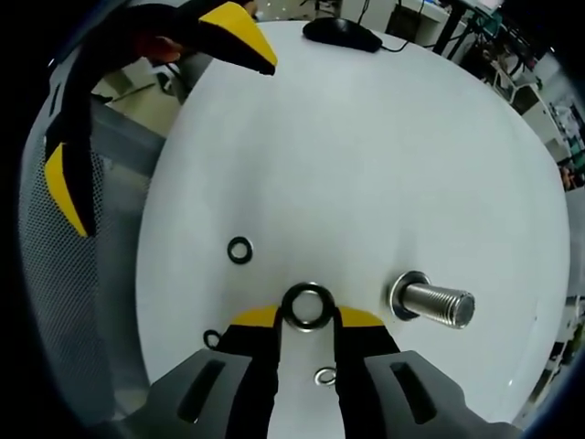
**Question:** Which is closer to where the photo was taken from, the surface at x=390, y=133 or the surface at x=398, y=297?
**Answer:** The surface at x=398, y=297.

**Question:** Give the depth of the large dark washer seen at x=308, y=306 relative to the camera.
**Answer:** I'd say 4.9 inches.

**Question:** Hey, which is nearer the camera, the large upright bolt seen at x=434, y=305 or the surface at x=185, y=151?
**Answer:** Looks like the large upright bolt seen at x=434, y=305.

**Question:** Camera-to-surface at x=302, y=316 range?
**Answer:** Depth: 4.9 inches.

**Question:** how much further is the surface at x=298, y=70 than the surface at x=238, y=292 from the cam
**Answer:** It's 1.4 inches farther away.

